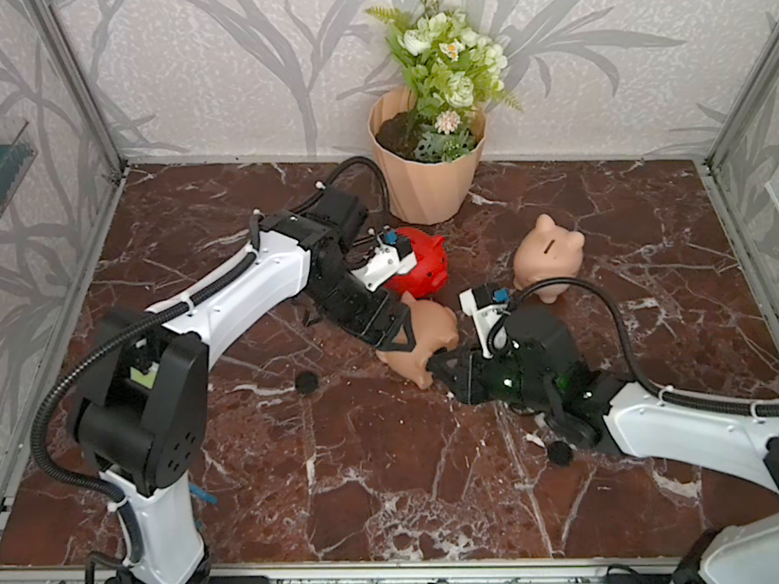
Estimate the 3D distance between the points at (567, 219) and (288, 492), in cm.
65.9
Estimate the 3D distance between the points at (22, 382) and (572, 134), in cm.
104.6
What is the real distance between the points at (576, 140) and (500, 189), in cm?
19.6
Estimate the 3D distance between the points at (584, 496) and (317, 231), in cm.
51.5
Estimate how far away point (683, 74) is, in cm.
112.8
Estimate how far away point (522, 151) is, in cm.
126.4
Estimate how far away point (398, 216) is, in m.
1.124
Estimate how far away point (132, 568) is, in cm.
63.2
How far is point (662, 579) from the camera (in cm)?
76.5
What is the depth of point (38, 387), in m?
0.987
